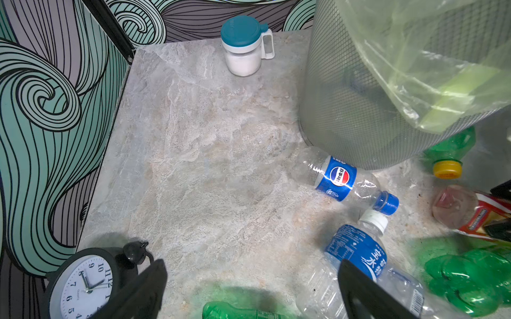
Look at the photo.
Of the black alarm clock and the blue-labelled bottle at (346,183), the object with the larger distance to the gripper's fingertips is the black alarm clock.
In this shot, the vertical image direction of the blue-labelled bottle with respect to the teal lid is down.
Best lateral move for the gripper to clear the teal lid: right.
